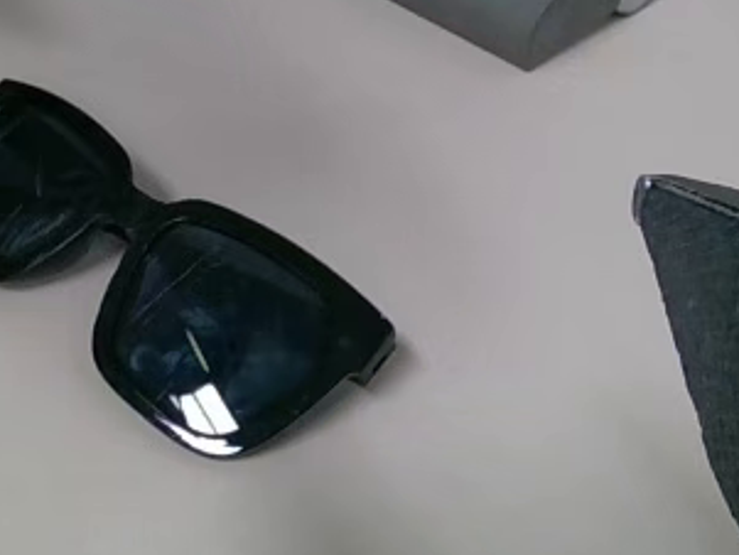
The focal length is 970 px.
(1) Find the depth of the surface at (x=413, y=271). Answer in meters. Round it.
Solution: 0.25
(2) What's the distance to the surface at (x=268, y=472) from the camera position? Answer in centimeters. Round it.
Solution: 20
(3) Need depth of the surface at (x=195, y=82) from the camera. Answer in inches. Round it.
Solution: 12
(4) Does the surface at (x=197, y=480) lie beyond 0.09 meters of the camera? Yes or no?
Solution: yes
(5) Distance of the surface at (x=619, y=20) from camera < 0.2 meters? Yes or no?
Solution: no
